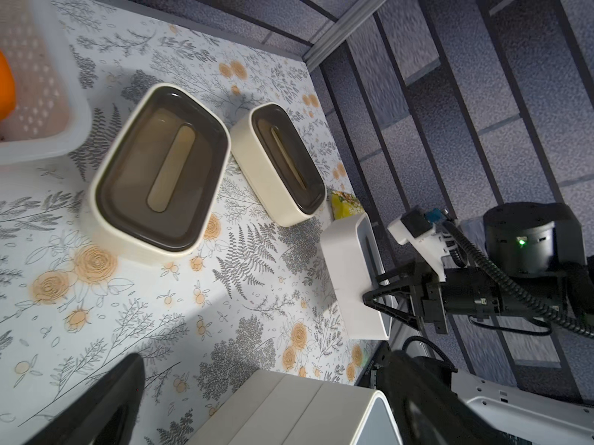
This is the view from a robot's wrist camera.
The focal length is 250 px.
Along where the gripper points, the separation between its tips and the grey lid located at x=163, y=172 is 209 millimetres.
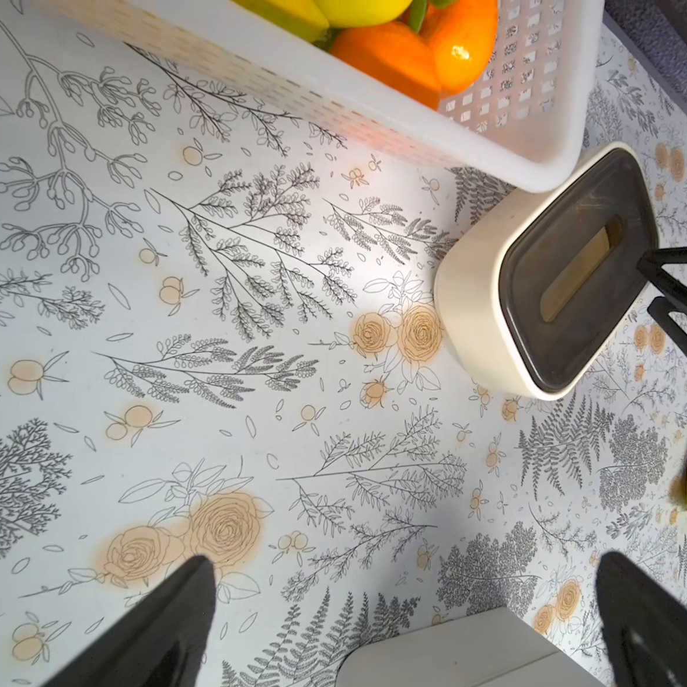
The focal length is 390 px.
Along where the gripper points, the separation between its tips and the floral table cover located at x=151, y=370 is 113 millimetres.
